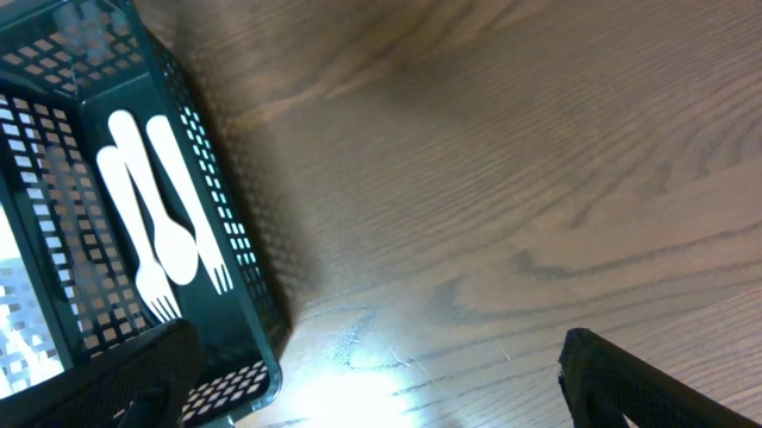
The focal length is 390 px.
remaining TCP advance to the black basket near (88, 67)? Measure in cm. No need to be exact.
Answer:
25cm
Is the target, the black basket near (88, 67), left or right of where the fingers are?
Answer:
Left
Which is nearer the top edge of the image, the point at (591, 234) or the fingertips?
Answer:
The point at (591, 234)
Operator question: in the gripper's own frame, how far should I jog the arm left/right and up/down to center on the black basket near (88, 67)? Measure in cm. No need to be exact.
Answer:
23cm to the left; 5cm up
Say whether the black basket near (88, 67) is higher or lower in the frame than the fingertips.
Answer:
Higher
